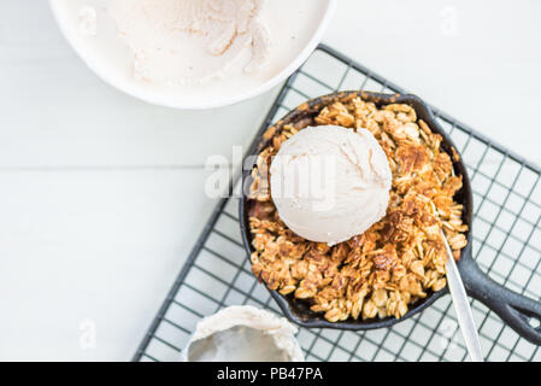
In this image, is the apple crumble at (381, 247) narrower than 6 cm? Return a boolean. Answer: false
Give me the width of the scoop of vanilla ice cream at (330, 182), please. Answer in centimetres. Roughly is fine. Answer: 6 cm
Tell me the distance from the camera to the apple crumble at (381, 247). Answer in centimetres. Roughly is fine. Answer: 46 cm
